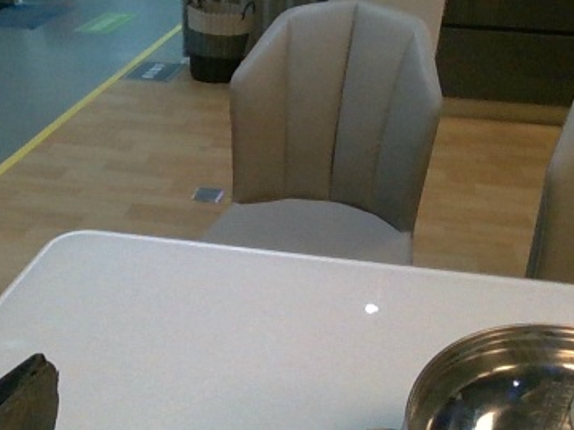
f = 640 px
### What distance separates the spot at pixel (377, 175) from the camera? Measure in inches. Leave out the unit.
58.6

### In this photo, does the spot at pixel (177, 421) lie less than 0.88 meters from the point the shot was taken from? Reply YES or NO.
YES

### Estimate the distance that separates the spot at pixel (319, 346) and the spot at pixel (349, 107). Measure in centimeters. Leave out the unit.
86.4

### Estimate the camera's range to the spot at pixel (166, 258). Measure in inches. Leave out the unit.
31.7

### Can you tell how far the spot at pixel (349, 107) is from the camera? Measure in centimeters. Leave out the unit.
143.8

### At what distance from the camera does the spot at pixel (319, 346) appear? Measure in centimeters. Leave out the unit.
66.8

